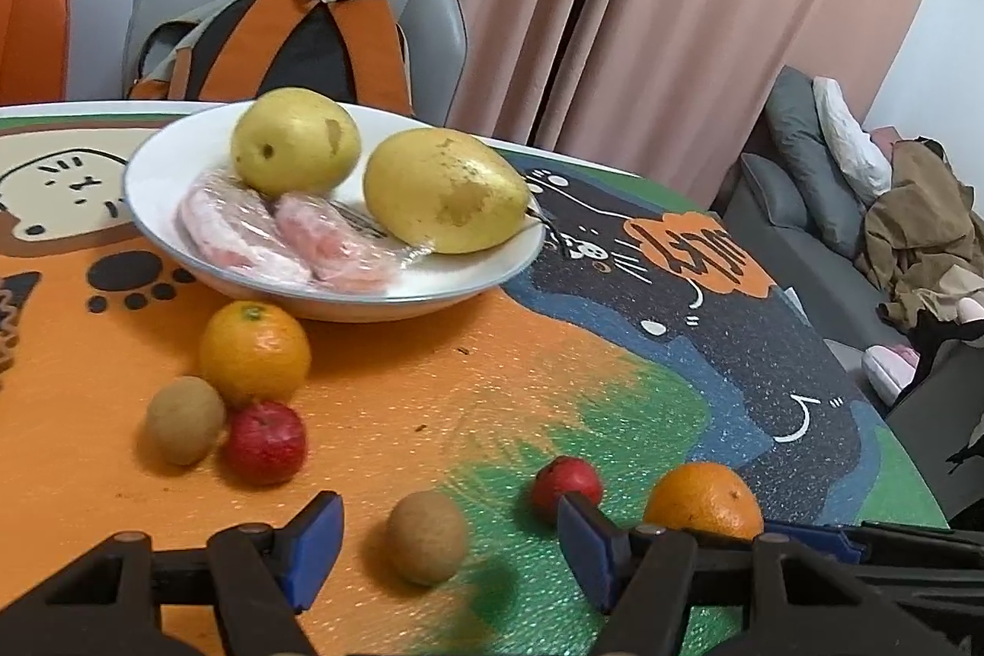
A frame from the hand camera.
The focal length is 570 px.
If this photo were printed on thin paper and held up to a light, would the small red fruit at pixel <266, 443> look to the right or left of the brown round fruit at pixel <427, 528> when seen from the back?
right
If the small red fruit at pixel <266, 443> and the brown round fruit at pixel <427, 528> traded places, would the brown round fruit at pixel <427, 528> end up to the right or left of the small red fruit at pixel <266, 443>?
left
